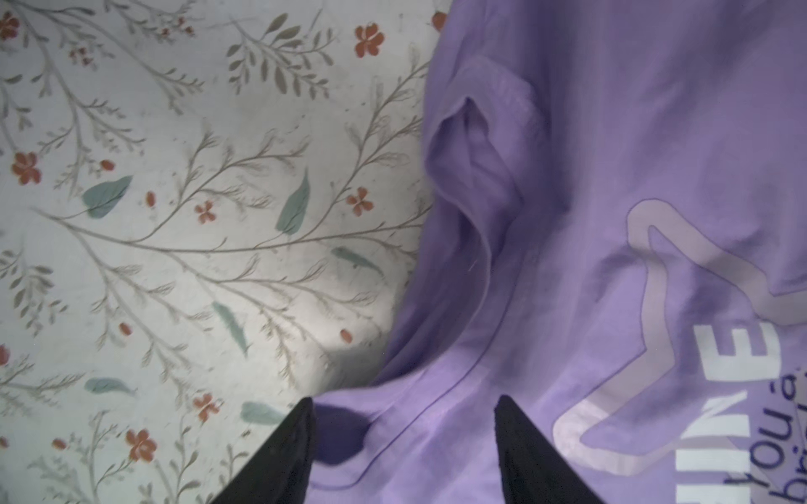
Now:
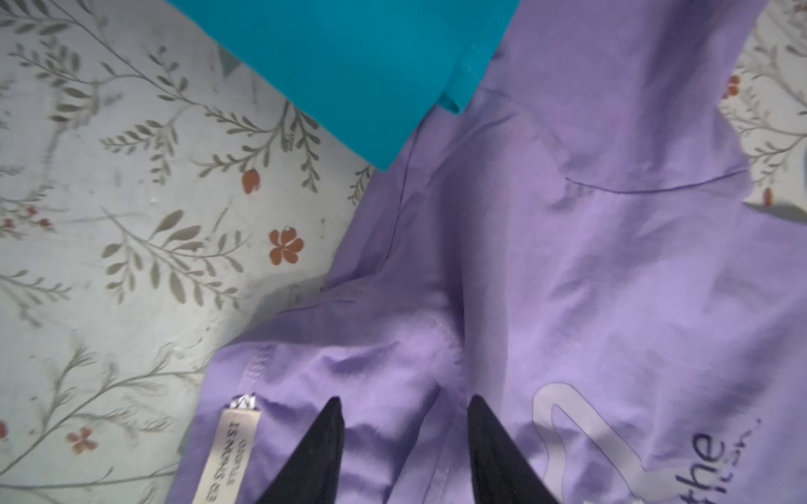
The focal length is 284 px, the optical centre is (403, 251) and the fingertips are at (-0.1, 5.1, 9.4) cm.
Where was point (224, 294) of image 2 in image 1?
[317, 85]
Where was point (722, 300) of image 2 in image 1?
out of view
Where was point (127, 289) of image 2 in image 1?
[243, 82]
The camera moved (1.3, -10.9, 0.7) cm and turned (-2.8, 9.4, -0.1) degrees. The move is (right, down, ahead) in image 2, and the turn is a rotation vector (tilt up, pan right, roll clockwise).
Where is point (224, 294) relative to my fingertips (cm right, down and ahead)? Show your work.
Match in image 1: (317, 85)
Lens distortion: small
Without the rotation = (317, 85) rotated by (2.8, -9.4, 0.1) degrees = (259, 53)
Parallax in y = 53 − 294 = -241 px
Pixels from centre = 53 − 251 = -198 px
Depth = (focal length × move down − pixels from centre × move ahead) / parallax = (284 × (-10.9) − (-198) × 0.7) / (-241) = (-3095.6 − (-138.6)) / (-241) = -2957 / (-241) = 12.3 cm
Right of the camera = (x − centre x) × depth / focal length = (224 − 403) × 12.3 / 284 = -7.8 cm
Down from the camera = (y − centre y) × depth / focal length = (294 − 251) × 12.3 / 284 = 1.9 cm
Offset = (right, down, depth) − fingertips = (-7.8, 1.9, 12.3) − (-0.1, 5.1, 9.4) = (-7.7, -3.2, 2.9) cm
Between the fingers? no
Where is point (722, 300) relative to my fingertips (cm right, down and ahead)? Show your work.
Match in image 1: out of view, so can't triangulate
Depth ≈ 14.5 cm
Right of the camera ≈ 16.4 cm
Down from the camera ≈ 2.3 cm
Offset = (right, down, depth) − fingertips = (16.4, 2.3, 14.5) − (-0.1, 5.1, 9.4) = (16.5, -2.8, 5.1) cm
Between the fingers? no
